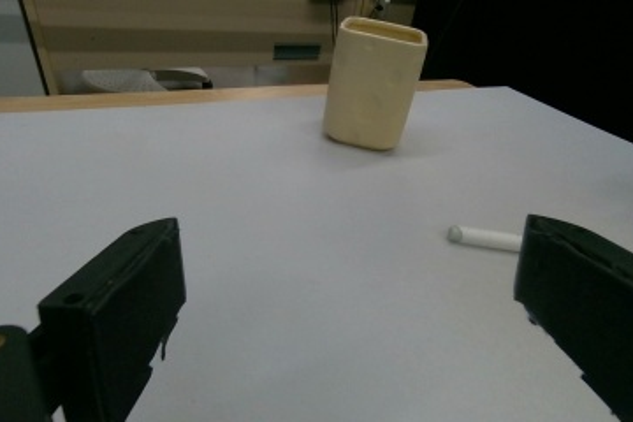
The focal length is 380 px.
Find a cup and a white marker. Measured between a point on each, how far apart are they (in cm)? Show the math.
Cup: at (380, 48), depth ≈ 33.2 cm
White marker: at (465, 234), depth ≈ 29.1 cm
Offset across the image ≈ 17.0 cm
Depth offset = 33.2 - 29.1 = 4.1 cm
Distance = sqrt(offset across the image^2 + depth offset^2) = sqrt(17.0^2 + 4.1^2) = 17.5 cm
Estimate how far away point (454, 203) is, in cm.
34.0
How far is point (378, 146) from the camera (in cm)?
38.8
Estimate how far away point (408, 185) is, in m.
0.35
